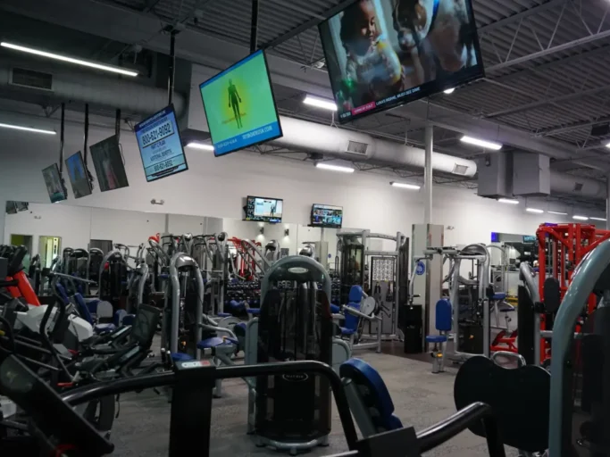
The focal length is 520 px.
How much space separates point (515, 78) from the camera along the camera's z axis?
9383 millimetres

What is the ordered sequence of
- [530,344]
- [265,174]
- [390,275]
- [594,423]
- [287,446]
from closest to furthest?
[594,423] < [287,446] < [530,344] < [390,275] < [265,174]

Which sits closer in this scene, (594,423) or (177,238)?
(594,423)

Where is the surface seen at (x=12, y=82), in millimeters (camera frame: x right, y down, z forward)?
(-4571, -2280, 8219)

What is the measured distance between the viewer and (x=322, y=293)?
4.53m

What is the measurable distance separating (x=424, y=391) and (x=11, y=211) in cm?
964

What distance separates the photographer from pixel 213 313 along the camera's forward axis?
10.3m

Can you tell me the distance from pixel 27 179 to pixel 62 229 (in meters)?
1.36

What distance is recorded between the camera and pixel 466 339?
8.58m

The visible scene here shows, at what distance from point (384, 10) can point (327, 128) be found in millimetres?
7329

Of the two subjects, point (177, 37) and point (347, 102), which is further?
point (177, 37)

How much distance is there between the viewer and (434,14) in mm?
3881

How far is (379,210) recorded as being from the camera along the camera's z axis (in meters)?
17.8

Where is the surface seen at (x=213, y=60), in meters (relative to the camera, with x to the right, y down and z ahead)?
(-1.45, -2.66, 8.24)

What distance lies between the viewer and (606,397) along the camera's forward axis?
205 centimetres

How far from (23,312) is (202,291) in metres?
1.83

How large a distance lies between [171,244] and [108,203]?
215 centimetres

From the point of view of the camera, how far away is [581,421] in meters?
2.03

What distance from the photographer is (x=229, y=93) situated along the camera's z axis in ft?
18.4

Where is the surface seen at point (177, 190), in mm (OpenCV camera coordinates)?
(-3324, -989, 13603)

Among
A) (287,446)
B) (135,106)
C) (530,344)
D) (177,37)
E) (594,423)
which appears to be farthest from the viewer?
(135,106)

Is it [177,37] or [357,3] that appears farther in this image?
[177,37]

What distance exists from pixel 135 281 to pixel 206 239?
1.99 meters
